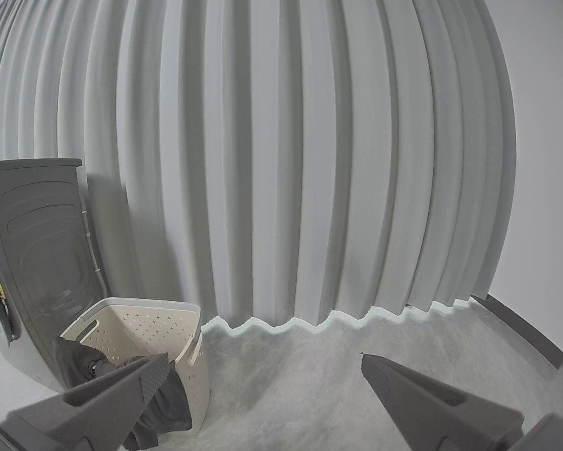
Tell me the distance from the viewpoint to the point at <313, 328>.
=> 37.1 inches or so.
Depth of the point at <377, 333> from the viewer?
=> It's 35.3 inches away.
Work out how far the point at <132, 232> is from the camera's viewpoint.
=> Estimated at 29.4 inches.
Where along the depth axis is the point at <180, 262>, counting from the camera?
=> I'd estimate 33.3 inches.
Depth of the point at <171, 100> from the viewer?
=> Depth: 27.4 inches.
